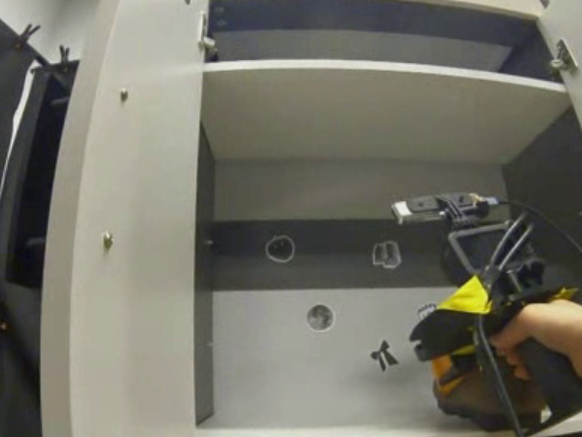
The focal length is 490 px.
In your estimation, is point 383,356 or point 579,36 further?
point 383,356

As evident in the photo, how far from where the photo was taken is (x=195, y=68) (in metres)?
0.525

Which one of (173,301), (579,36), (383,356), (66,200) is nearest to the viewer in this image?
(66,200)

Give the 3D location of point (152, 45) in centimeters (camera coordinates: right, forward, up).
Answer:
(-10.0, 33.3, 15.3)

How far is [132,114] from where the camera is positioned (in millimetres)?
290

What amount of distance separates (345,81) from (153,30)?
1.028 feet

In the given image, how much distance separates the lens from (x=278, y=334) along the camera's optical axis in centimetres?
72.1

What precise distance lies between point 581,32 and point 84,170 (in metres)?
0.629

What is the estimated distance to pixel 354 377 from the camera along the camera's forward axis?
2.301ft

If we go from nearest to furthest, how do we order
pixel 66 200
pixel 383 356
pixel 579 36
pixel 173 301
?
pixel 66 200 < pixel 173 301 < pixel 579 36 < pixel 383 356

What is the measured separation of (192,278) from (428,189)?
462mm

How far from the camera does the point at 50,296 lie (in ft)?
0.600

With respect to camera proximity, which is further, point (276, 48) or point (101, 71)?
point (276, 48)

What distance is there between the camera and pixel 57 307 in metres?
0.181

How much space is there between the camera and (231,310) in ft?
2.403

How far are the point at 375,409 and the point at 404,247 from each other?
0.975 feet

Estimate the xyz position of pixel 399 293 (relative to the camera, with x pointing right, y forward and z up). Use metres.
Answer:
(0.172, 0.734, -0.130)

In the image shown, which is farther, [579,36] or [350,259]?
[350,259]

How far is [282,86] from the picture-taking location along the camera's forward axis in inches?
24.05

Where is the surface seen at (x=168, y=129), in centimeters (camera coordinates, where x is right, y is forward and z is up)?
(-10.1, 39.3, 8.8)

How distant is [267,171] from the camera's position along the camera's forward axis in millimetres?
792

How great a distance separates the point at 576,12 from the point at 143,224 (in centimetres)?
62.4

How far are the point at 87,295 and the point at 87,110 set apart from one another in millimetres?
104
